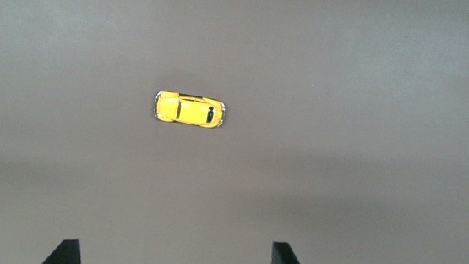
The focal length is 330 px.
In the real world, the longest dimension of the yellow beetle car is about 0.111 m.
The z-distance from the camera to the yellow beetle car is 0.509 m.
The physical width of the yellow beetle car comes out to 0.046 m.
